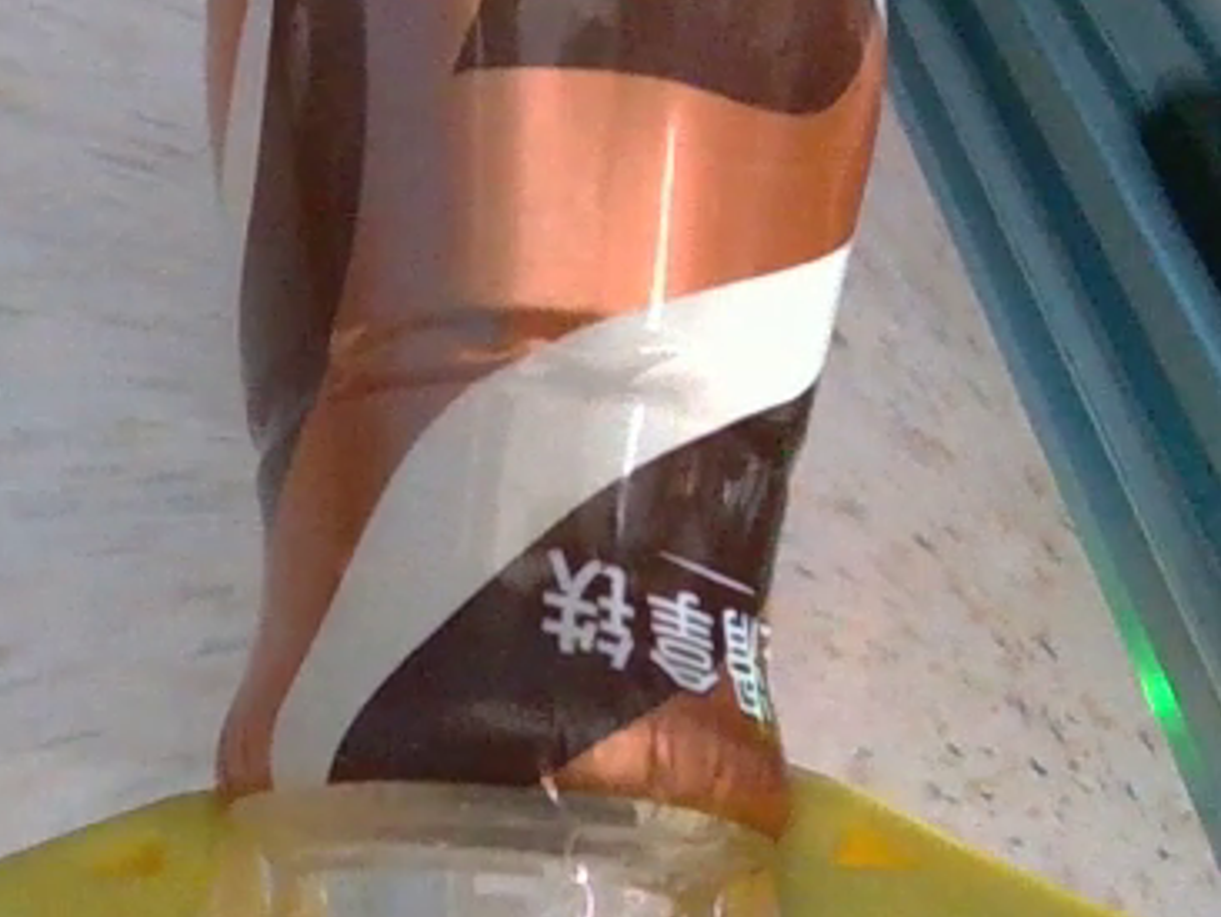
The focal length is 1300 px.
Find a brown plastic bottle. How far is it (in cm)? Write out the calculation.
Position in the image: (545, 15)
Opposite edges: (249, 395), (813, 398)
Span in the image = sqrt((813 - 249)^2 + (398 - 395)^2) = 564 px
Real span: about 3.9 cm
Distance = focal length * real span / span in the image = 1300 * 3.9 / 564 = 9.0 cm
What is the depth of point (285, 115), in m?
0.090
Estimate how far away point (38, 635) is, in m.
0.146
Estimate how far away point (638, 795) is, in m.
0.072
